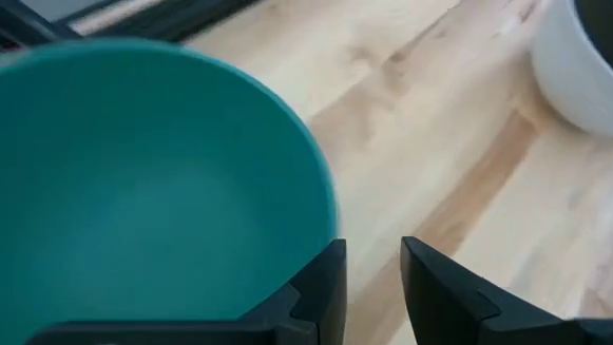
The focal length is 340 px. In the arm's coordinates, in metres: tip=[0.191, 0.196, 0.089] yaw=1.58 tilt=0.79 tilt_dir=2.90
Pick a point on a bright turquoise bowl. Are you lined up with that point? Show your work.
Bright turquoise bowl: at (167, 204)
Spot straight below the gripper: (319, 291)
Error right in the picture ≈ -0.084 m
Error up in the picture ≈ 0.037 m
Picture right, in the arm's axes = (cos(yaw), sin(yaw)) = (cos(1.58), sin(1.58)) = (-0.009, 1.000)
Picture up, in the arm's axes = (-sin(yaw), cos(yaw)) = (-1.000, -0.009)
Move = error right × picture right + error up × picture up = -0.084 × (-0.009, 1.000) + 0.037 × (-1.000, -0.009) = (-0.036, -0.084) m
Goal = tip + move = (0.191, 0.196) + (-0.036, -0.084) = (0.155, 0.112) m
Distance to move = √((-0.036)² + (-0.084)²) = 0.091 m
Lined up (within 0.02 m)? 0.091 ≥ 0.02, so no
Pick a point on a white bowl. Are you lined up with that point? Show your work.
White bowl: at (587, 91)
Spot straight below the gripper: (319, 291)
Error right in the picture ≈ 0.175 m
Error up in the picture ≈ 0.132 m
Picture right, in the arm's axes = (cos(yaw), sin(yaw)) = (cos(1.58), sin(1.58)) = (-0.009, 1.000)
Picture up, in the arm's axes = (-sin(yaw), cos(yaw)) = (-1.000, -0.009)
Move = error right × picture right + error up × picture up = 0.175 × (-0.009, 1.000) + 0.132 × (-1.000, -0.009) = (-0.134, 0.174) m
Goal = tip + move = (0.191, 0.196) + (-0.134, 0.174) = (0.057, 0.370) m
Distance to move = √((-0.134)² + 0.174²) = 0.220 m
Lined up (within 0.02 m)? 0.220 ≥ 0.02, so no
